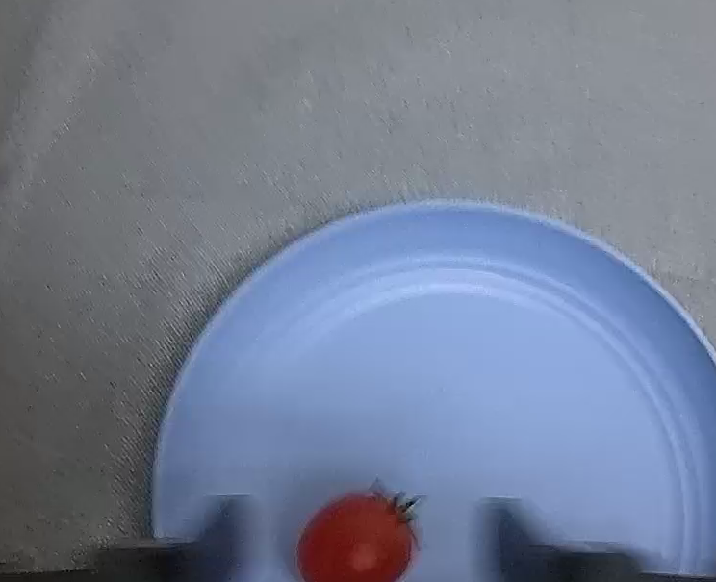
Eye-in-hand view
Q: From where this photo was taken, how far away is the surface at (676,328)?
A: about 9.2 in
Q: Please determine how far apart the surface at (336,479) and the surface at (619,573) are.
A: about 5.3 in
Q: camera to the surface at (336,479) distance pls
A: about 8.5 in
